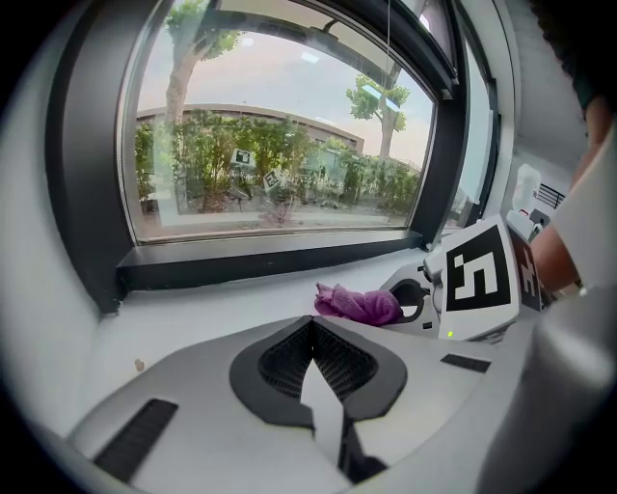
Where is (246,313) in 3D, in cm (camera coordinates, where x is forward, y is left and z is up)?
(19.1, 9.2, -9.9)

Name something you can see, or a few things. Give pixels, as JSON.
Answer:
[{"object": "window glass", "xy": [280, 124]}]

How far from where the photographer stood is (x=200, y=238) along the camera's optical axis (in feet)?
0.810

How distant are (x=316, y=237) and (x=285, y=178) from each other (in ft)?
0.478

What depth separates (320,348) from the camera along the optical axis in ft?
0.300

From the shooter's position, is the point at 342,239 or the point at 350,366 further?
the point at 342,239

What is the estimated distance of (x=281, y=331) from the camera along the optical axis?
8.1 centimetres

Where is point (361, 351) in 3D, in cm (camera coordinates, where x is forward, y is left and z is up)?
(6.1, -2.5, -5.3)

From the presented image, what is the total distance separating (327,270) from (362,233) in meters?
0.176

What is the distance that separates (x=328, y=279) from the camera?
28.9 centimetres

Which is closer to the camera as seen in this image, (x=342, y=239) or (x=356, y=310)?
(x=356, y=310)

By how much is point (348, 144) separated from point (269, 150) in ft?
0.643

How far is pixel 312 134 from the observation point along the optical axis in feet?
0.893

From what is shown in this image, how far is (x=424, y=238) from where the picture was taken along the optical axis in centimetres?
49.9

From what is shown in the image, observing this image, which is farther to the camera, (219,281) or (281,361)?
(219,281)

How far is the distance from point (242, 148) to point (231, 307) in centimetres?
27.9

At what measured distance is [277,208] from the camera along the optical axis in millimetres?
314

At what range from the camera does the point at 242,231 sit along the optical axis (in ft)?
0.961
